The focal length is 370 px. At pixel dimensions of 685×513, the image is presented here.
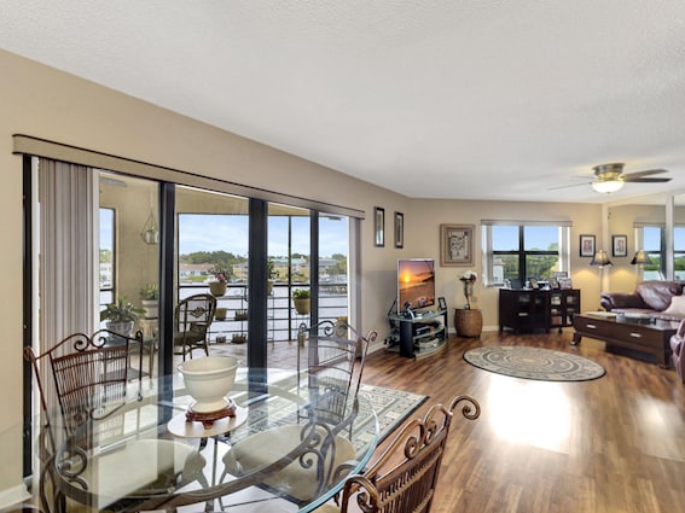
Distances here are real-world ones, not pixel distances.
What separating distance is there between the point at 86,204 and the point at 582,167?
4922 mm

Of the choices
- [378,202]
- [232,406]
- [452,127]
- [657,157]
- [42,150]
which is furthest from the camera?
[378,202]

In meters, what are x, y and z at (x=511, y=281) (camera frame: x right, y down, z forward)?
(3.15, 0.47, 6.89)

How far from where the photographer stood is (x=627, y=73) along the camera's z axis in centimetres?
216

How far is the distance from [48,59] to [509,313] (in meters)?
6.83

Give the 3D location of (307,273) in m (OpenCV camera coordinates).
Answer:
(-0.41, 0.20, 4.37)

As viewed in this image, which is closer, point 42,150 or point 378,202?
point 42,150

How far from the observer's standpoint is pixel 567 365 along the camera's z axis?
4612 millimetres

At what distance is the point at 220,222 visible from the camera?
133 inches

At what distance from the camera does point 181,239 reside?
307cm

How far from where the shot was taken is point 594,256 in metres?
6.98

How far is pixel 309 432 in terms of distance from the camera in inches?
71.0

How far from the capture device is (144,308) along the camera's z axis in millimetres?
2795

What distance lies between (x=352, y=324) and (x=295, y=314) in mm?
1097

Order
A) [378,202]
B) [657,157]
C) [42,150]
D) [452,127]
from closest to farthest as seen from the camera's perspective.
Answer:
[42,150] < [452,127] < [657,157] < [378,202]

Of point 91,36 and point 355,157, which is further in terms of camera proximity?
point 355,157

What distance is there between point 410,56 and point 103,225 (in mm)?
2239

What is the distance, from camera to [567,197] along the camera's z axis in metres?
6.47

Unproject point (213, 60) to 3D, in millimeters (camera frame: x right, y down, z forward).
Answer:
(-711, -1077, 2057)

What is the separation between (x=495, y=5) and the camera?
1583 millimetres

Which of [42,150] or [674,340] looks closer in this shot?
[42,150]

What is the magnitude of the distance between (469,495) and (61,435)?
213 centimetres

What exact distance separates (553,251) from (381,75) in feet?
20.9
